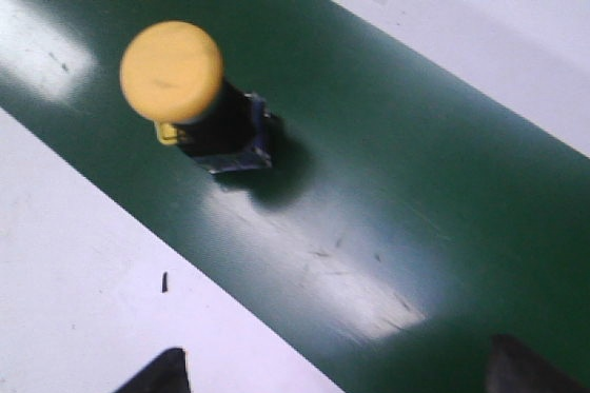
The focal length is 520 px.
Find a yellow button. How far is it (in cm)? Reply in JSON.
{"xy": [172, 69], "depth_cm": 17.1}
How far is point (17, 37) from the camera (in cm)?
28.7
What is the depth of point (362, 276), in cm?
23.4
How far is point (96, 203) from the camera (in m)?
0.342
